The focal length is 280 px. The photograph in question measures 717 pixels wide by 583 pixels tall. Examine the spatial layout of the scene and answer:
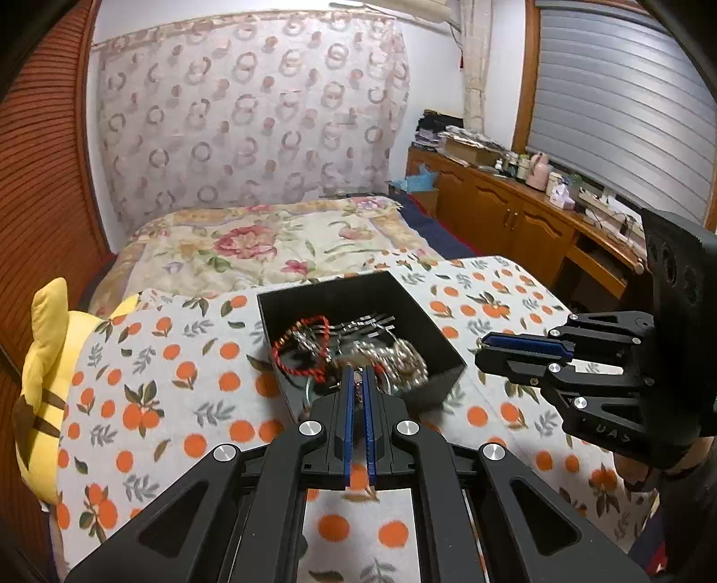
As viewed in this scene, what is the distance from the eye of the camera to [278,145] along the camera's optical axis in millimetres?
1656

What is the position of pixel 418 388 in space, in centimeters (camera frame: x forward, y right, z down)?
(17.3, 4.0, 5.4)

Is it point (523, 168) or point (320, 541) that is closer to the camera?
point (320, 541)

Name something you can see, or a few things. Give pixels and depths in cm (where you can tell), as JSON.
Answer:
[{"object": "small earring", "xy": [357, 376]}, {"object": "black jewelry box", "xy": [439, 334], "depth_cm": 21.2}]

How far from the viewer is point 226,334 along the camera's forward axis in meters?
0.262

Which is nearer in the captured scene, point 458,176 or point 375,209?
point 375,209

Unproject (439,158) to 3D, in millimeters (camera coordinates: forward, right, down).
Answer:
(1733, 586, -1067)

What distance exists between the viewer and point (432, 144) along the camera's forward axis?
5.985 ft

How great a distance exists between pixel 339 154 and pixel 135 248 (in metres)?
1.558

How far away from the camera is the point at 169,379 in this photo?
209 mm

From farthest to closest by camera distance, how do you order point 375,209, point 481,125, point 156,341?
point 481,125
point 375,209
point 156,341

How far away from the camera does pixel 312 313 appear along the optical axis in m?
0.256

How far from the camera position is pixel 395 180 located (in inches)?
85.22

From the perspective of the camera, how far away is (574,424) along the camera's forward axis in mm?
88

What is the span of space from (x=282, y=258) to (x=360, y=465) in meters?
0.823

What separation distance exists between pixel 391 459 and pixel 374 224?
1.179 meters

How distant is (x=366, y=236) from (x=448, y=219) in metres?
0.987

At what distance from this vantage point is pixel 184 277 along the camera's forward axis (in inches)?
30.33
